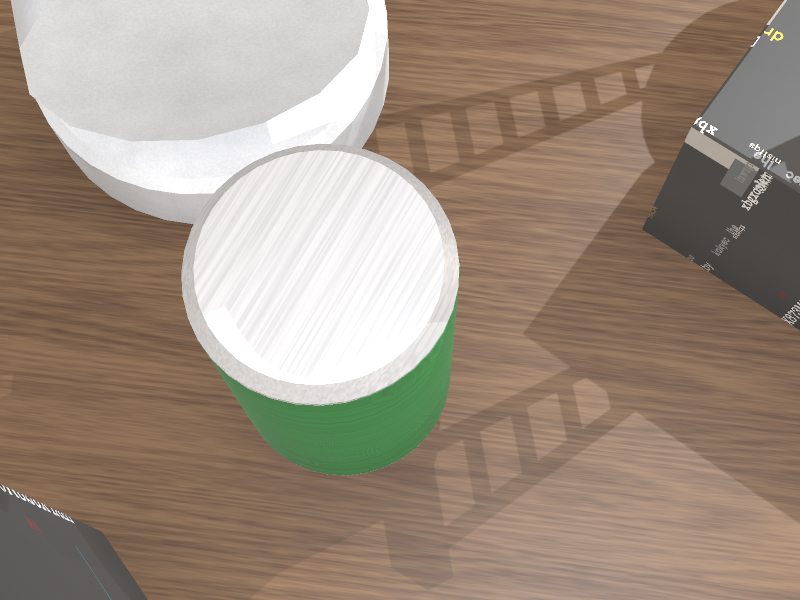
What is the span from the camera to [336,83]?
1.282ft

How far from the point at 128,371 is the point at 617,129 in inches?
8.06

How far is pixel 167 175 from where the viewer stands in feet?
1.25

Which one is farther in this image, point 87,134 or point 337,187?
point 87,134

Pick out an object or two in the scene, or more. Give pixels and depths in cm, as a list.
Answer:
- can (327, 303): 28.4 cm

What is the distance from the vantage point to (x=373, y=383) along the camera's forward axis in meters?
0.28

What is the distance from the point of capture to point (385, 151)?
16.55 inches

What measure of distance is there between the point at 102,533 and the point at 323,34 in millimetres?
182

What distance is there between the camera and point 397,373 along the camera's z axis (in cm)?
28.1

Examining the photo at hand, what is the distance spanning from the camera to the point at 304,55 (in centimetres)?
33.7

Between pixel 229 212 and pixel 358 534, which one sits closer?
pixel 229 212

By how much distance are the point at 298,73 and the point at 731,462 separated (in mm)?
197

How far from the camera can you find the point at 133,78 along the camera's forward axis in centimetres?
32.4

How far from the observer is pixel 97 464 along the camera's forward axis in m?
0.38

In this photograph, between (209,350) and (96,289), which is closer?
(209,350)

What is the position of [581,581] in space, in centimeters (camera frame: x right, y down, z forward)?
(6.1, 9.4, 36.7)

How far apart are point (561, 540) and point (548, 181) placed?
13.4cm

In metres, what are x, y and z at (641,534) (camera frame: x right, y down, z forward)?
(0.082, 0.079, 0.371)
